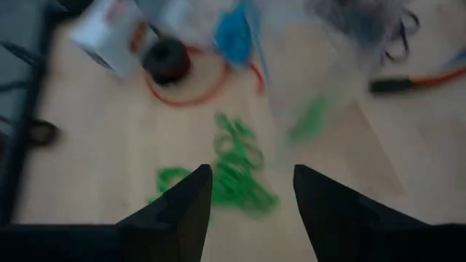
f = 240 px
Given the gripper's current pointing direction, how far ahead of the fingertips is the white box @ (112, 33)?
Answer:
Roughly 26.1 cm.
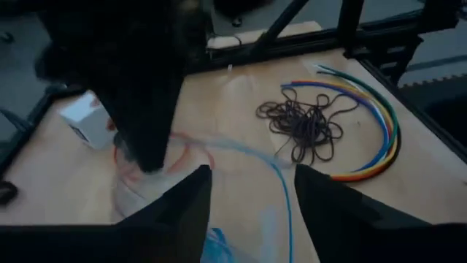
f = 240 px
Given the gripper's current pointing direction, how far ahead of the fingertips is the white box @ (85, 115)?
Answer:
Roughly 27.8 cm.
